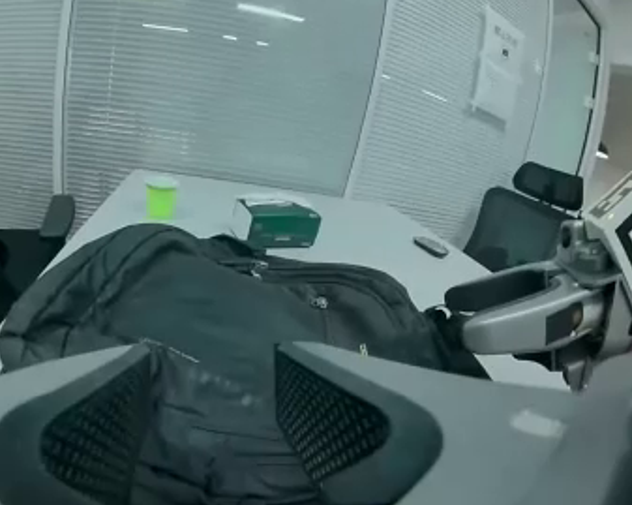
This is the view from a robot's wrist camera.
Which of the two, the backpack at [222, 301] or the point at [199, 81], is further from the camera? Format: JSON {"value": "point at [199, 81]"}
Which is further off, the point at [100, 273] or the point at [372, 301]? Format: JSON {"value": "point at [372, 301]"}
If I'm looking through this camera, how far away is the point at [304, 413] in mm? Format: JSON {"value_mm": 85}
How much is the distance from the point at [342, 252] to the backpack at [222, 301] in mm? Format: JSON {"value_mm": 387}
